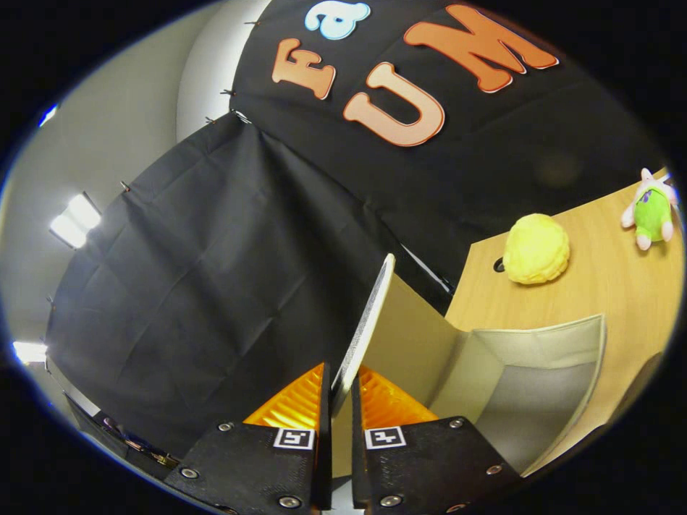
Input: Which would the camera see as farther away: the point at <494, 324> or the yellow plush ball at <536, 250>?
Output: The point at <494, 324>.
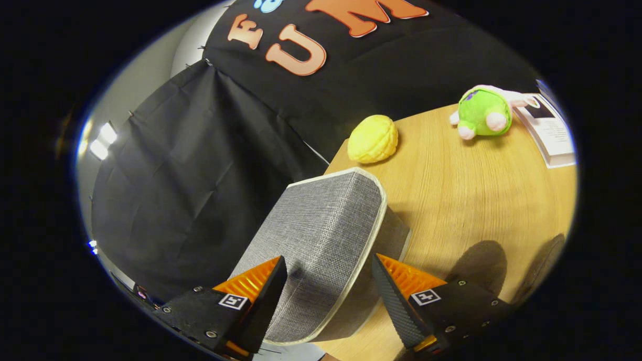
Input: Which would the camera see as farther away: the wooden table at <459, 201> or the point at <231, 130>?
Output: The point at <231, 130>.
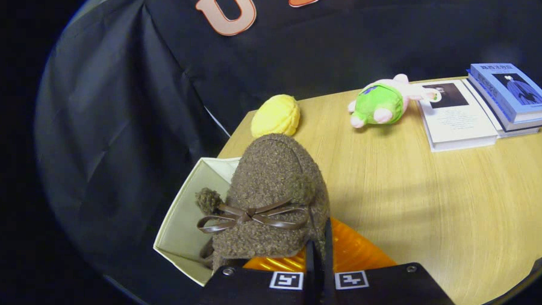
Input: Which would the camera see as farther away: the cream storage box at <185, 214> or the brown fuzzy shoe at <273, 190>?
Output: The cream storage box.
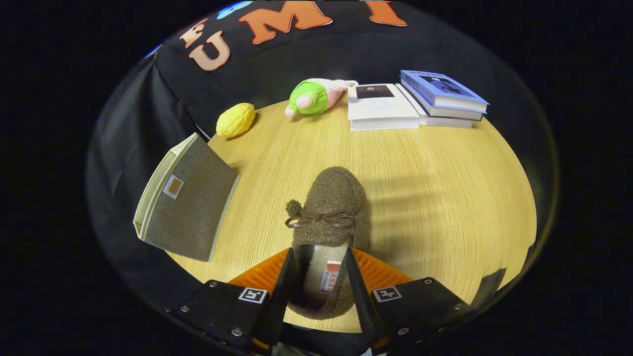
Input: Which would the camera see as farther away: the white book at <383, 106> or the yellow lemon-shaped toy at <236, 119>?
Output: The yellow lemon-shaped toy.
